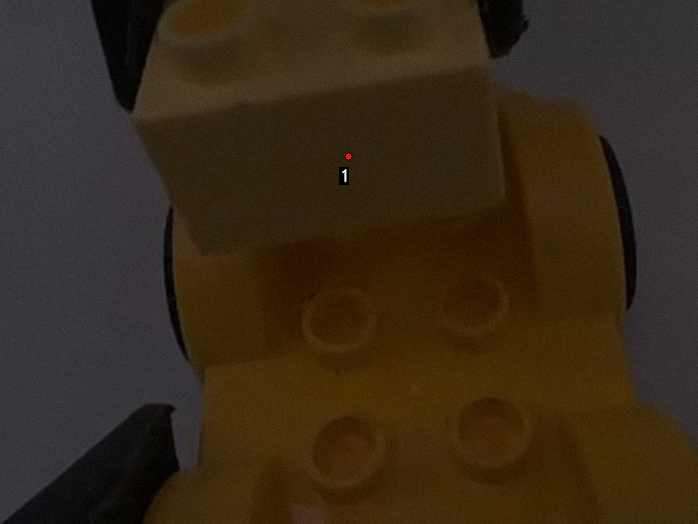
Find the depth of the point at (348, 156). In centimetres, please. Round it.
8 cm.

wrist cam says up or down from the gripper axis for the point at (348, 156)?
Up.

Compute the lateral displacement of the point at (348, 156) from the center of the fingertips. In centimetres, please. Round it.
1 cm to the left.

